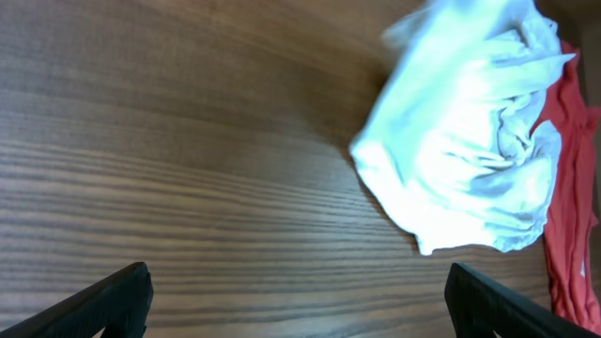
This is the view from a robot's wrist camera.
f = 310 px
the white cloth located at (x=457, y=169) range from camera:
0.419 m
the white cloth left/right from fingers:
right 0.216 m
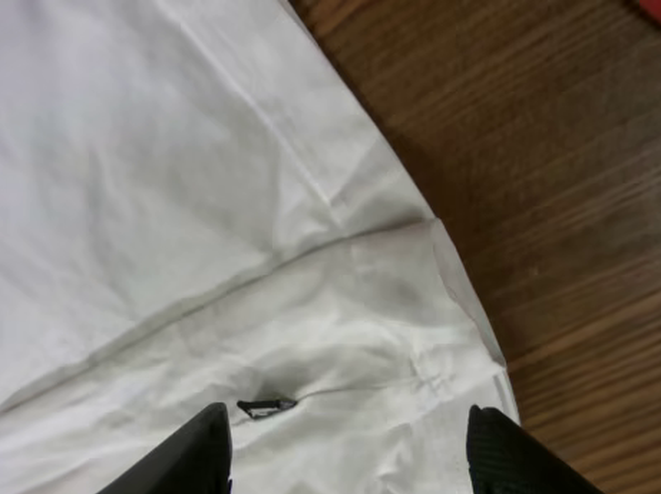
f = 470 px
the white cloth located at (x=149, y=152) range from camera:
0.146 m
the white cloth left/right from fingers:
left 0.067 m
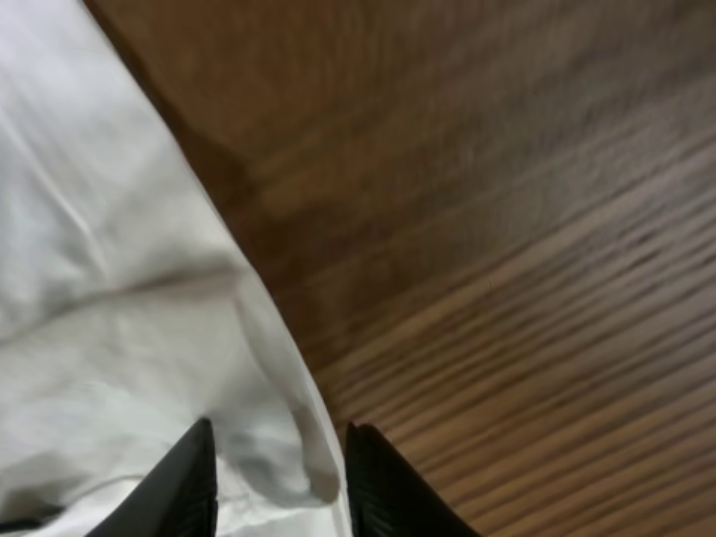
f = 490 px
the white cloth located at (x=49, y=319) range from camera:
0.107 m
the white cloth left/right from fingers:
left 0.054 m
